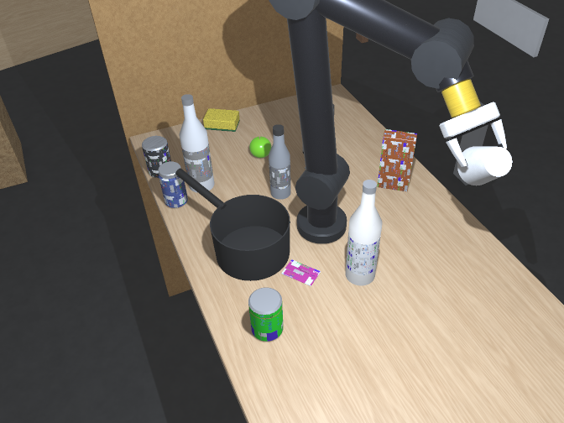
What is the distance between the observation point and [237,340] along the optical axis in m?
1.260

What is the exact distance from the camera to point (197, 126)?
150.0 cm

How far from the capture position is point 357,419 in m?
1.114

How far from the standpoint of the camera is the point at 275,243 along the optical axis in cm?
132.2

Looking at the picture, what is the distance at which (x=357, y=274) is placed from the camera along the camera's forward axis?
1336 mm

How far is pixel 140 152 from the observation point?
1.786 meters

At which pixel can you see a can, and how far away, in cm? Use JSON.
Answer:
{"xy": [266, 314], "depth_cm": 118.1}

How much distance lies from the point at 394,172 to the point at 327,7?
0.626 metres

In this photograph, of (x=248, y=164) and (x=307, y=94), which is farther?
(x=248, y=164)

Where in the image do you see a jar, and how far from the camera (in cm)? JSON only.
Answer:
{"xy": [172, 185], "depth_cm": 152.5}

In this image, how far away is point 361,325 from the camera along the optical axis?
127.8 cm

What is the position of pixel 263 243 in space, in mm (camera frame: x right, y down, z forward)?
(-50, 86, 1472)

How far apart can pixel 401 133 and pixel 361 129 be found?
1.129 ft

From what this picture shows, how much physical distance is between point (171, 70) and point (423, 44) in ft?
3.116

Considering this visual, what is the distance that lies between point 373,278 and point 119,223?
5.860ft

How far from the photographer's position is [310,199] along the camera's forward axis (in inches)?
54.47

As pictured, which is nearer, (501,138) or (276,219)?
(501,138)

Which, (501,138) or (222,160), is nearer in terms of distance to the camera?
(501,138)

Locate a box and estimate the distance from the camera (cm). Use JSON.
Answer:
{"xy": [396, 159], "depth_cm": 154.5}

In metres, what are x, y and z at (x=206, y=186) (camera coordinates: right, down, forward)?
(-0.222, -0.073, 1.625)
